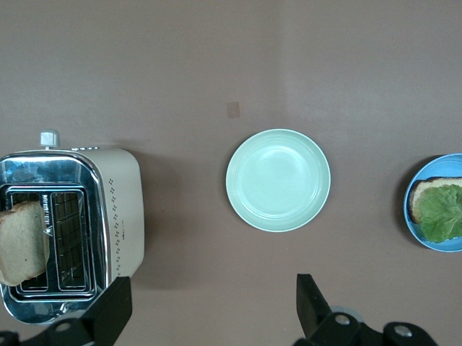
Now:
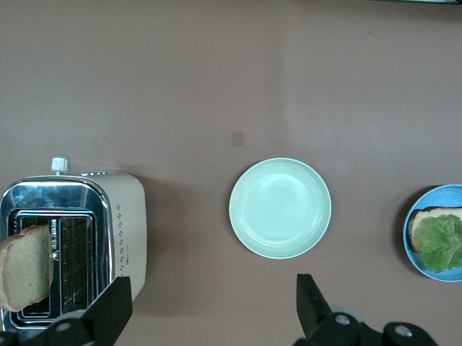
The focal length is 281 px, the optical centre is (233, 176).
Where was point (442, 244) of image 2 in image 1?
[443, 214]
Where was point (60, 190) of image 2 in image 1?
[48, 165]
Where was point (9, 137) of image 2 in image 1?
out of view
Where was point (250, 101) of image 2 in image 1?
[245, 70]
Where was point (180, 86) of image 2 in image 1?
[172, 55]
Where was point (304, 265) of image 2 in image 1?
[303, 238]
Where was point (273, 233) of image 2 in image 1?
[272, 206]
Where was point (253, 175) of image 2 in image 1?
[249, 147]
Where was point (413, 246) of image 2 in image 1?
[414, 217]
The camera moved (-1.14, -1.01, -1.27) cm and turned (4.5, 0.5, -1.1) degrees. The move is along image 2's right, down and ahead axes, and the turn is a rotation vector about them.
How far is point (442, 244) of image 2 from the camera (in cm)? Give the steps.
In image 1: (443, 214)
Lens distortion: small
Corrected for the turn = (443, 214) rotated by (-4.5, -0.5, 1.1) degrees = (441, 240)
Parallax in y = 240 - 244 = -4 px, too small to triangulate
Depth ~ 53.5 cm
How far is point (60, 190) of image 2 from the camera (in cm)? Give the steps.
In image 1: (48, 165)
Lens distortion: small
Corrected for the turn = (48, 165) rotated by (-4.5, -0.5, 1.1) degrees = (45, 183)
Parallax in x = 45 - 60 = -15 px
Pixels from centre = 45 - 233 = -188 px
Depth = (focal length * move right - pixels from centre * move ahead) / parallax = (281 * (-1.14) - (-188) * (-1.27)) / (-15) = (-320.34 - 238.76) / (-15) = -559.1 / (-15) = 37.3 cm
